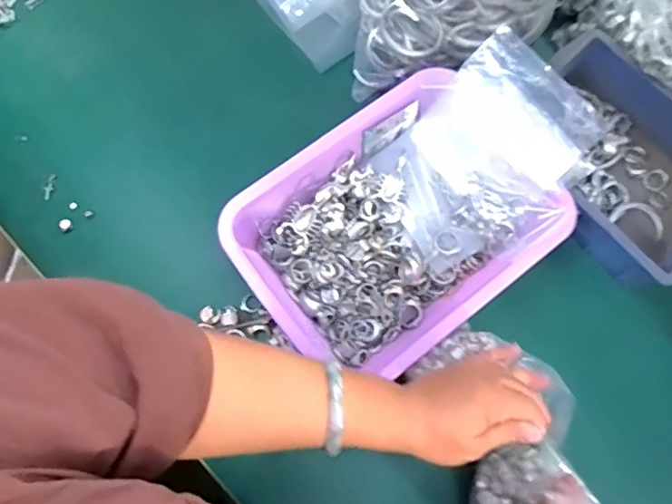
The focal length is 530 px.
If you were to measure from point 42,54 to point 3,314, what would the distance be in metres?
0.501

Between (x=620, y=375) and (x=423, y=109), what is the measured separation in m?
0.456

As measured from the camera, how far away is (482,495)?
478mm

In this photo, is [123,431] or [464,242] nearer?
[123,431]

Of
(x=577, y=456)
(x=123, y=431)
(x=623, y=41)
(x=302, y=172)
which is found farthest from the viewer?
(x=577, y=456)

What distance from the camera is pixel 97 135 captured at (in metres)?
0.622

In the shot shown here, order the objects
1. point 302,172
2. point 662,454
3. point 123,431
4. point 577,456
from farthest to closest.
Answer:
1. point 577,456
2. point 662,454
3. point 302,172
4. point 123,431

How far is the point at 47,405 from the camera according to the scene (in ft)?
0.754

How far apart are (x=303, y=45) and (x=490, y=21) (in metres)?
0.209

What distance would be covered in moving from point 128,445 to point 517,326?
66.0cm

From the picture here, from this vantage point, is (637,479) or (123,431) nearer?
(123,431)

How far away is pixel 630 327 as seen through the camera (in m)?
0.716

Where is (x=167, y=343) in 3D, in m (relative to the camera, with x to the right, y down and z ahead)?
(-0.093, 0.050, 0.295)

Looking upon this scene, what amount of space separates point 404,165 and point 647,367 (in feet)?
1.438

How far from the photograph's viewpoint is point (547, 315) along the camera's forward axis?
30.88 inches

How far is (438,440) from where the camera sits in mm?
379

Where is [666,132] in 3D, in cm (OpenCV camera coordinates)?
(42.5, -15.3, 68.7)

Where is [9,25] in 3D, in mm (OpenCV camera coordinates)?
(-383, -265, 627)

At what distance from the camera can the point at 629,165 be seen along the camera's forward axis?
2.016 ft

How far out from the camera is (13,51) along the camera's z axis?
0.620 meters

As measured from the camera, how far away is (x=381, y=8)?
0.575 meters

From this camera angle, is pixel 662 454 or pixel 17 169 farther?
pixel 662 454

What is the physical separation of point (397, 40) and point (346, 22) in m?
0.075
